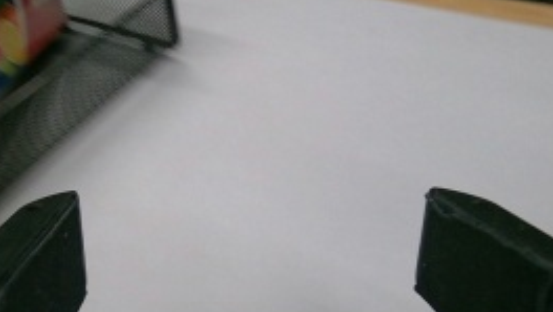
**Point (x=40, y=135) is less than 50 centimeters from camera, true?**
Yes

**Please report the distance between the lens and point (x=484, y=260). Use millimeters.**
It's roughly 84 millimeters from the lens.

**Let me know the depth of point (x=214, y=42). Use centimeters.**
It's roughly 38.4 centimeters from the lens.

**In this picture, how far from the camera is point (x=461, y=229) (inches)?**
3.5 inches.

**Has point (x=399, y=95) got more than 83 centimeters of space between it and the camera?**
No

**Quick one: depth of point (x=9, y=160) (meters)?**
It's 0.260 meters away.

